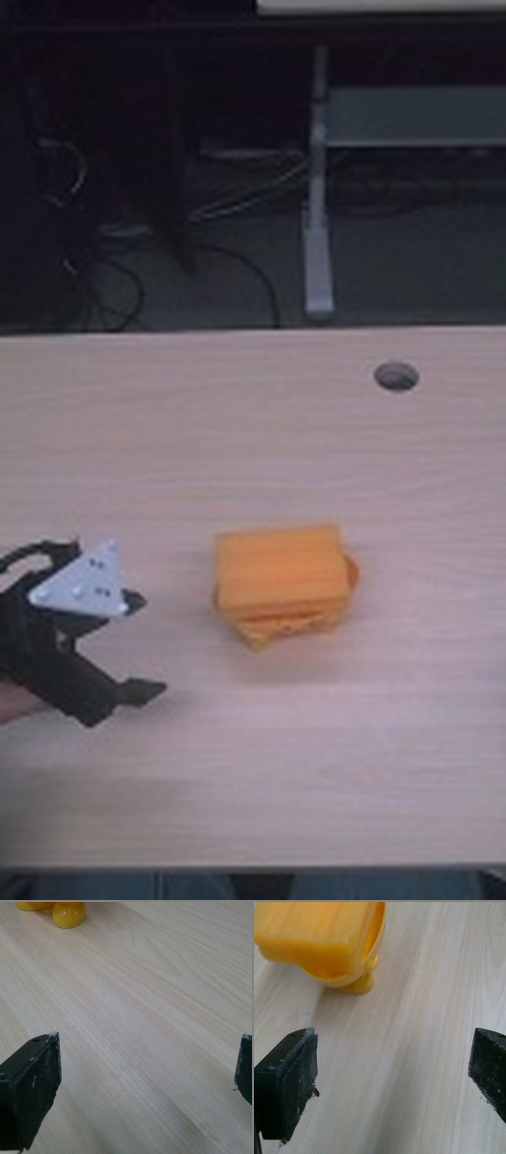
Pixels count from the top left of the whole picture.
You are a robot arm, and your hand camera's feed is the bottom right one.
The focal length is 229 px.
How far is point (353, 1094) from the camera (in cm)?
18.0
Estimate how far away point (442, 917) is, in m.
0.242
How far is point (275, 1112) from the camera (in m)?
0.068
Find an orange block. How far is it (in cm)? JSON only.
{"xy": [319, 938], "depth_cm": 13.2}
